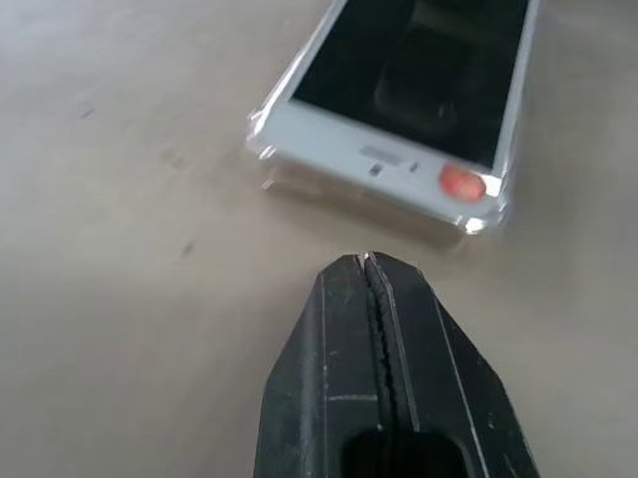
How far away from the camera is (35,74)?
130 mm

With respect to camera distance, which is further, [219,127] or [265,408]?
[219,127]

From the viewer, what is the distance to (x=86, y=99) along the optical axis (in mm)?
126

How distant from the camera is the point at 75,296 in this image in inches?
3.80

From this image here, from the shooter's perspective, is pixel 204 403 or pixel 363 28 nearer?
pixel 204 403

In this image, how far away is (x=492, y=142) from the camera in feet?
0.387

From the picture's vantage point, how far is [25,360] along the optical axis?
0.089 metres

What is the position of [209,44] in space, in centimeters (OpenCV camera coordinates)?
(-3.2, -5.7, 14.4)

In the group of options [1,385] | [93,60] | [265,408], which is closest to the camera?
[265,408]

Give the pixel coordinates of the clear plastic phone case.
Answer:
(482, 222)

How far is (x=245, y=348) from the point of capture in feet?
0.308

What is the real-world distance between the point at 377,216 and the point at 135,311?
57 mm

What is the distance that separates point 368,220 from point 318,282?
31 mm

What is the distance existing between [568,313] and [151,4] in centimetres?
14.6

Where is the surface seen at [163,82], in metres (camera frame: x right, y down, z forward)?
(-0.042, -0.042, 0.133)

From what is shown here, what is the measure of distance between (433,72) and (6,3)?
0.126 metres

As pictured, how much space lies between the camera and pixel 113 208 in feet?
0.358

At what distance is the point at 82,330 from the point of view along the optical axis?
93mm
